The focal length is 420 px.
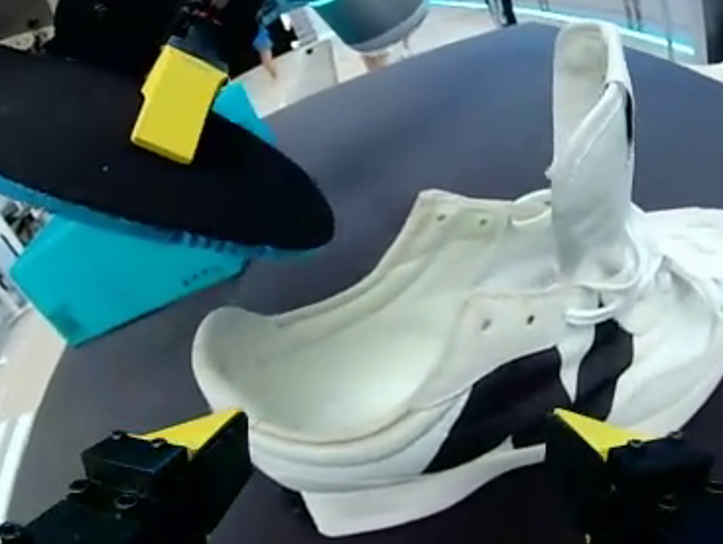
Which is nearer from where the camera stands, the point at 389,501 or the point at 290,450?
the point at 290,450

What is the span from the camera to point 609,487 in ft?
0.211

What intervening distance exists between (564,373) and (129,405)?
36.3cm

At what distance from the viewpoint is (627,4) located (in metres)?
2.610

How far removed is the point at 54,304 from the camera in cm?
41.7

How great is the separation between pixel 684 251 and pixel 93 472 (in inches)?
8.26

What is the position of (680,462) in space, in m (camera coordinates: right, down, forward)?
(0.059, 0.037, 0.055)

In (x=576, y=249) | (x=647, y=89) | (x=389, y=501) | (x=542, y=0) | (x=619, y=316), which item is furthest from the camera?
(x=542, y=0)

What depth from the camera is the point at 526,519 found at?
0.158 meters

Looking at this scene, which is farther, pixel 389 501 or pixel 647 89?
pixel 647 89

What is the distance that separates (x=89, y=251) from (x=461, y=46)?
2.747ft

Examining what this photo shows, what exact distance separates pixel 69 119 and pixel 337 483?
6.22 inches

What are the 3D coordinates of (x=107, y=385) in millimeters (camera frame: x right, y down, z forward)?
(-270, 120, 371)

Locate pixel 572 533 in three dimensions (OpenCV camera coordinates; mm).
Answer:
(91, 119, 143)

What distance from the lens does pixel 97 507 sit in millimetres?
54

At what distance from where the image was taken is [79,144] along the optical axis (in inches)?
3.65

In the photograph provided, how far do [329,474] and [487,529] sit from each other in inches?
3.33

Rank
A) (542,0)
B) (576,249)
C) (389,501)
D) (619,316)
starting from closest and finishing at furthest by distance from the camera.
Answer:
(576,249), (619,316), (389,501), (542,0)

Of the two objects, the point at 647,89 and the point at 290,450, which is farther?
the point at 647,89

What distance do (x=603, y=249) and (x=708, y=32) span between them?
2.052m

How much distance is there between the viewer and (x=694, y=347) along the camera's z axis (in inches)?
5.33

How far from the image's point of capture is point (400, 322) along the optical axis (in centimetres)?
18.9

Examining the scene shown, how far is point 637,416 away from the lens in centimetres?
14.3
